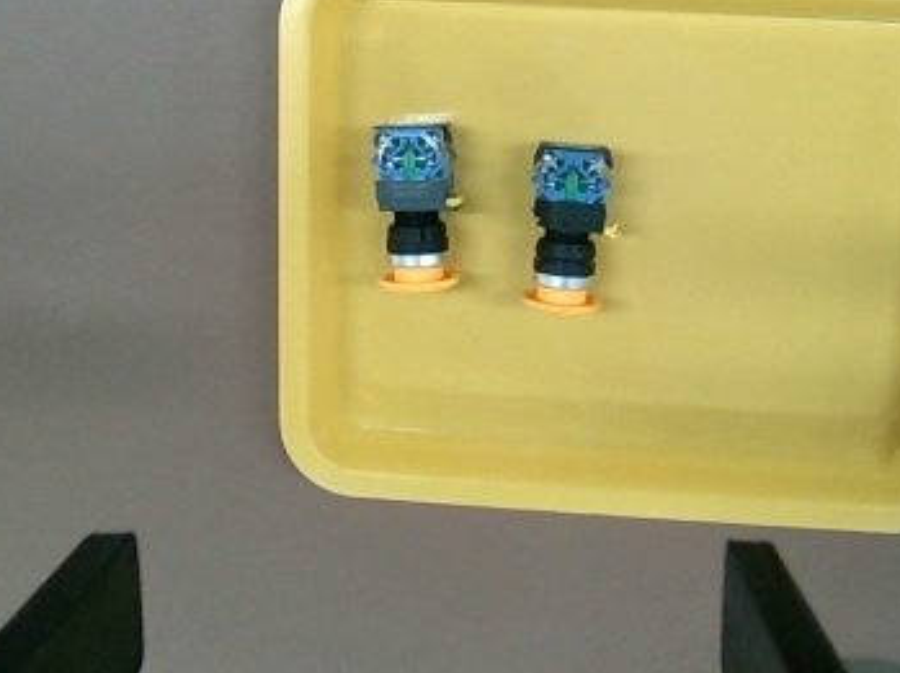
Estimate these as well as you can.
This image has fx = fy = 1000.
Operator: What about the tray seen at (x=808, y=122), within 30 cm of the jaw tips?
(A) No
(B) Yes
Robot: A
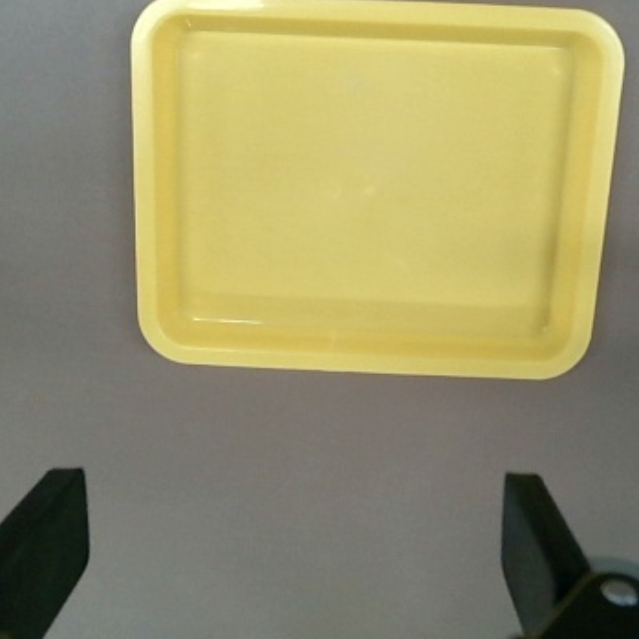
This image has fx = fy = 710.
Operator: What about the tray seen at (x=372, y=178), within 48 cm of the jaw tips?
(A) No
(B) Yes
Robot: B
